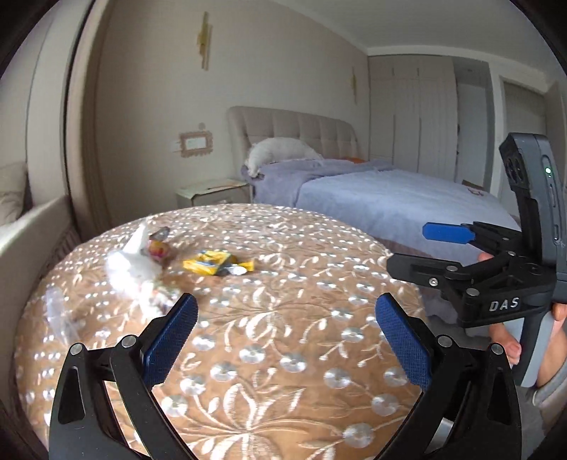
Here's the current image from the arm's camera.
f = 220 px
Prompt: Camera-wise, the crumpled white bag @ (x=133, y=269) or the yellow wrapper @ (x=218, y=266), which is closer?
Response: the crumpled white bag

Prompt: Between the point at (x=224, y=381) and the point at (x=410, y=139), which is nearer the lens?
Response: the point at (x=224, y=381)

Prompt: How far does the camera sit from the point at (x=290, y=220)? A rough figure will do.
Response: 548 mm

